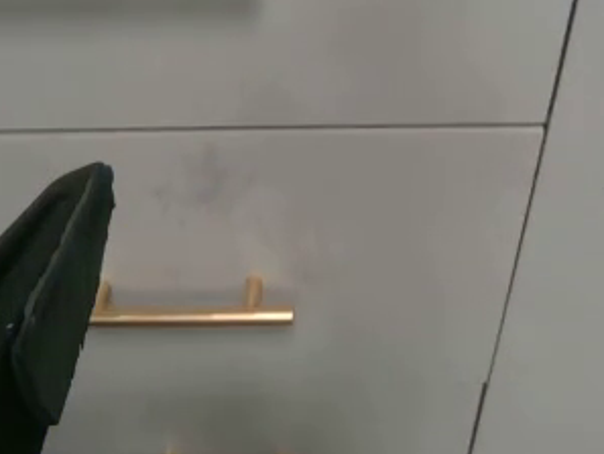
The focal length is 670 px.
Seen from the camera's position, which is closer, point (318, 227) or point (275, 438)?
point (318, 227)

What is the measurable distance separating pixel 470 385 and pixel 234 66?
1.103ft

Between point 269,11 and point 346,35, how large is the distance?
0.039m

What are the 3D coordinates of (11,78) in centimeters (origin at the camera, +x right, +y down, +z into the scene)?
(-14.4, -7.4, 32.9)

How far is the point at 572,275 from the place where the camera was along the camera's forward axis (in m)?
0.447

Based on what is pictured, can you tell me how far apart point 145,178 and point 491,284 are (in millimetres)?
238

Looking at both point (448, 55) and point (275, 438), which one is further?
point (275, 438)

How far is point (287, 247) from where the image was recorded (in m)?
0.420

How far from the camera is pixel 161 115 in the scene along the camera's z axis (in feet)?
1.137

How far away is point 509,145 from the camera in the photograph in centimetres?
36.4

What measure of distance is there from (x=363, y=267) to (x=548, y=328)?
6.30 inches

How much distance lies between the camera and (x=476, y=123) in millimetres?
357

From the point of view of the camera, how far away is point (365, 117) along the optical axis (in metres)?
0.352

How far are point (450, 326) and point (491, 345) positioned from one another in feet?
0.136

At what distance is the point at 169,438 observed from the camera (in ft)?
1.972

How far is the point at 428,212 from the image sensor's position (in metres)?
0.401

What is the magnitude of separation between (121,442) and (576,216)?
0.444m

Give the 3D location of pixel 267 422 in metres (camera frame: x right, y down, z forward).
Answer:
(-0.029, 0.166, 0.571)

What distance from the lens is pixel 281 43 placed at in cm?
31.9

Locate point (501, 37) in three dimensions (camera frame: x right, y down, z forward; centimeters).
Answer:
(9.8, -9.4, 32.1)

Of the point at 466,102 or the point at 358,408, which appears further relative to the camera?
the point at 358,408
